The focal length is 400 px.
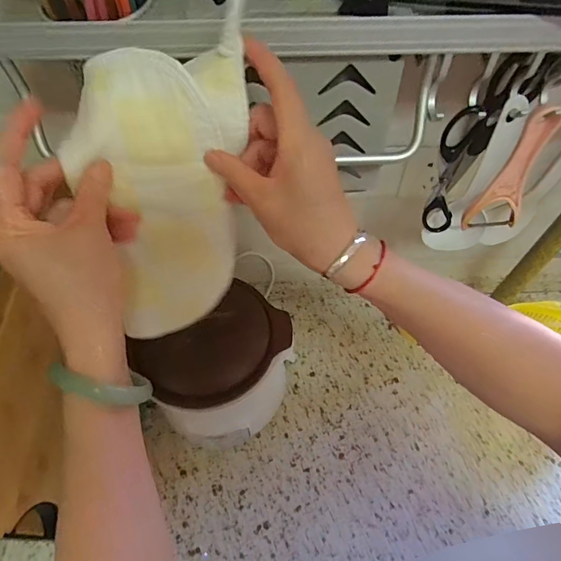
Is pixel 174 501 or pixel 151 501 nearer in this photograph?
pixel 151 501

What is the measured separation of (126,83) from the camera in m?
0.28

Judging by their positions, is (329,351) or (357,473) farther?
(329,351)

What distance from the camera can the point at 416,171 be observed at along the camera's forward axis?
55.3 centimetres

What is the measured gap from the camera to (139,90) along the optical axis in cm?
27.7

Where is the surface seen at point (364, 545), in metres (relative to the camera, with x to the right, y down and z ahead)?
(0.124, 0.389, 0.551)

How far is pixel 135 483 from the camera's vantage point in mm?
277

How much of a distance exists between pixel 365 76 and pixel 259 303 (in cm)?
31.2

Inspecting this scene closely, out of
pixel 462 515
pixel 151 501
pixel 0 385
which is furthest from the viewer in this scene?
pixel 462 515

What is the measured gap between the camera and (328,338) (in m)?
0.75

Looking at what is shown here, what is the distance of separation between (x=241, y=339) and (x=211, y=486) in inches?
10.44

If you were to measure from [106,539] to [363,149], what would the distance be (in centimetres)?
38.0

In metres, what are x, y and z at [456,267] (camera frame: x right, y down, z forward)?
(0.345, -0.022, 0.769)

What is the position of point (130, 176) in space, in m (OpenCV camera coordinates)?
(-0.109, -0.074, 0.305)

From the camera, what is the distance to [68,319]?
0.25 metres

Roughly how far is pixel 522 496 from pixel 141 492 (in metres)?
0.59

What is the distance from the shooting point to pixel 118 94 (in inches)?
11.10

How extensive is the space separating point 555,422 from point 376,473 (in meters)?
0.40

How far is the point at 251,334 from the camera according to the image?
53.0 cm

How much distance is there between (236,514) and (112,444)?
0.40 m

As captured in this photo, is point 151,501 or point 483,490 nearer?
point 151,501

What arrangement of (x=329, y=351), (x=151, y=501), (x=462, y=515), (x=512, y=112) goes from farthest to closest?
(x=329, y=351) → (x=462, y=515) → (x=512, y=112) → (x=151, y=501)

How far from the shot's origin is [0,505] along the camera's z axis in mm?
364
